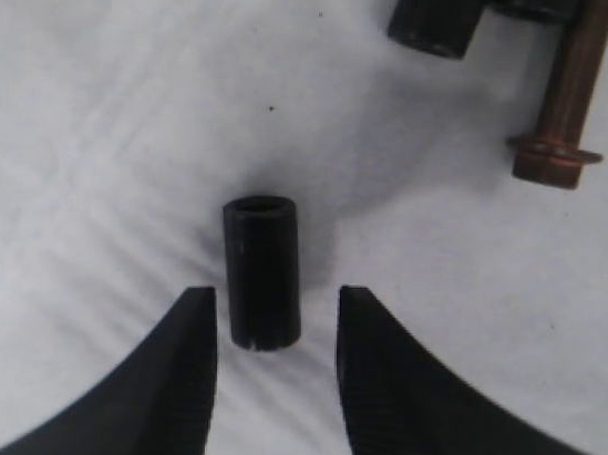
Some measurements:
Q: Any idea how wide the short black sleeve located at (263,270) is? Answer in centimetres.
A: around 1.7cm
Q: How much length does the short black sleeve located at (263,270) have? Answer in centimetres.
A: around 3.7cm
